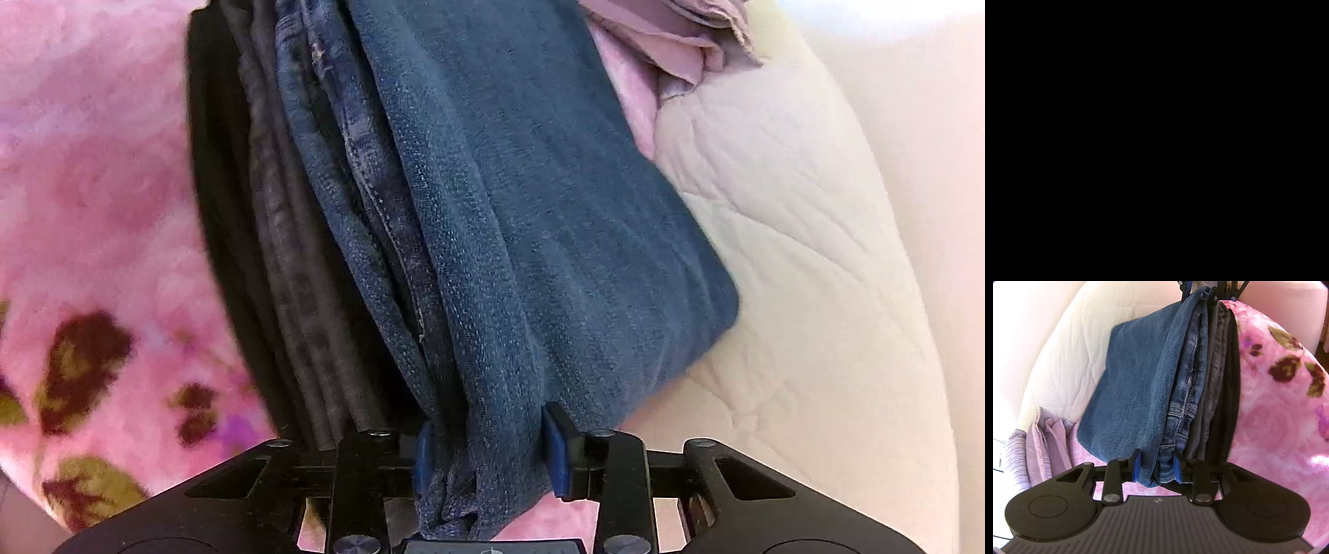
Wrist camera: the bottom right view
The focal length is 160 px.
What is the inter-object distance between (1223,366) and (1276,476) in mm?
176

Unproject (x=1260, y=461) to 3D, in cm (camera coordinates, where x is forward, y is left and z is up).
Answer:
(18.2, -14.2, -5.8)

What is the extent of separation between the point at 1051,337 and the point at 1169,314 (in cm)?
41.0

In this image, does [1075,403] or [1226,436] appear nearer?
[1226,436]

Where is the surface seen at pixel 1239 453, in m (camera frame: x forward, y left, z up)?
(0.203, -0.116, -0.049)

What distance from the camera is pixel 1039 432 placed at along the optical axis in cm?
46.2

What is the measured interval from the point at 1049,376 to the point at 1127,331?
33.3 centimetres

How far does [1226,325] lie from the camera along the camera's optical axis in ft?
0.68

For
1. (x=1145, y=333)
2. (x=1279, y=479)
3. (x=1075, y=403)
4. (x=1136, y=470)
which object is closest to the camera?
(x=1136, y=470)

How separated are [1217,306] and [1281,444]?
23.6 cm

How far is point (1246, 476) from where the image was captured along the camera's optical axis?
7.6 cm

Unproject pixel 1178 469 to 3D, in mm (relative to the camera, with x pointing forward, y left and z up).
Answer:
(107, -13, -36)

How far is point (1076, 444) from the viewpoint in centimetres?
53.8

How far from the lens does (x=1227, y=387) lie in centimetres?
20.5

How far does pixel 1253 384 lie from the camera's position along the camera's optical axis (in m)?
0.20

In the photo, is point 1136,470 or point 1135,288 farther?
point 1135,288

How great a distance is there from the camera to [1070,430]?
580 millimetres

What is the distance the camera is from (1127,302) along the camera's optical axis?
1.057 feet

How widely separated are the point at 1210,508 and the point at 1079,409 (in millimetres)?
572

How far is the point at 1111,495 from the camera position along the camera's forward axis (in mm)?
63

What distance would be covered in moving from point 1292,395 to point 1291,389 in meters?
0.01

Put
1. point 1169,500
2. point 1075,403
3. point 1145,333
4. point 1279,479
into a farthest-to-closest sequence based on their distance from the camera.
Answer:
point 1075,403 → point 1145,333 → point 1279,479 → point 1169,500

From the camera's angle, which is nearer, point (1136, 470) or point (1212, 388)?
point (1136, 470)
